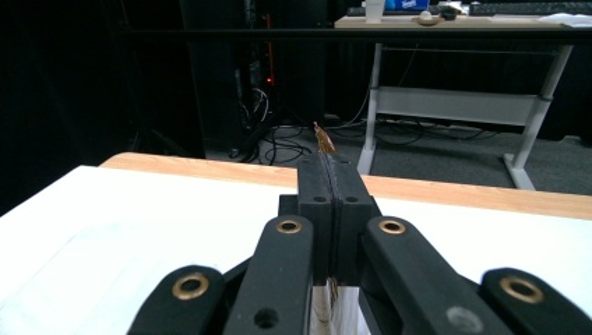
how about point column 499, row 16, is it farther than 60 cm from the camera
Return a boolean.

true

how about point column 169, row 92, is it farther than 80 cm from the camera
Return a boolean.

true

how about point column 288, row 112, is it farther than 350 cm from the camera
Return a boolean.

false

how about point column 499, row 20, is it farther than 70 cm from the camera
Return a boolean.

true

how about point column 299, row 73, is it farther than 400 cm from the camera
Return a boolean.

false

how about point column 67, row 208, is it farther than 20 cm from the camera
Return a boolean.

true

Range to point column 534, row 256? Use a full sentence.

From the look of it, point column 534, row 256 is 31.5 cm from the camera.

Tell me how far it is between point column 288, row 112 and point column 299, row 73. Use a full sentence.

The distance of point column 288, row 112 from point column 299, row 73 is about 33.2 cm.

